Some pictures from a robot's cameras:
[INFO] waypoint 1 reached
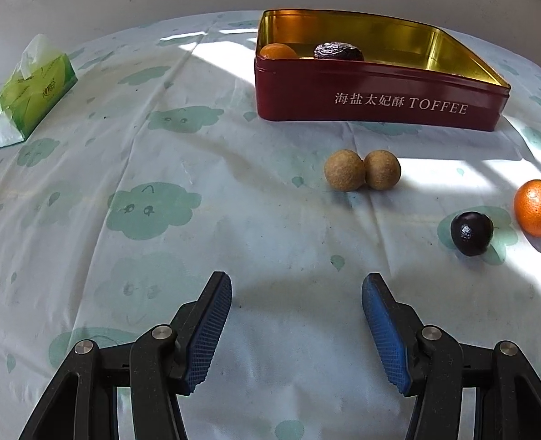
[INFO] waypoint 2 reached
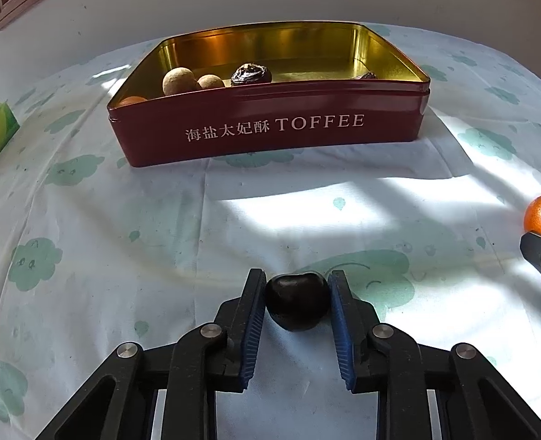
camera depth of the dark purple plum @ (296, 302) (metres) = 0.106
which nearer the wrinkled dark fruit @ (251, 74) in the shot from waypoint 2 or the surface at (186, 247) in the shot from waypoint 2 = surface at (186, 247) in the shot from waypoint 2
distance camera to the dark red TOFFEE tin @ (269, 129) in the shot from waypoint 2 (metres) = 0.180
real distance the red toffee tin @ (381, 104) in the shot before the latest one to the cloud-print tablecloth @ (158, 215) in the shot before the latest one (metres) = 0.178
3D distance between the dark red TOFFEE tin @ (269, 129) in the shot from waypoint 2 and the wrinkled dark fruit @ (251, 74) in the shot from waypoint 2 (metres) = 0.084
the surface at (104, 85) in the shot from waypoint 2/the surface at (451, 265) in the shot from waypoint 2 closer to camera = surface at (451, 265) in the shot from waypoint 2
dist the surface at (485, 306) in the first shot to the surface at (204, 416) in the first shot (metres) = 0.150
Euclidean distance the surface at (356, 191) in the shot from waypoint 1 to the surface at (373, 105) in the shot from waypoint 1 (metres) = 0.081
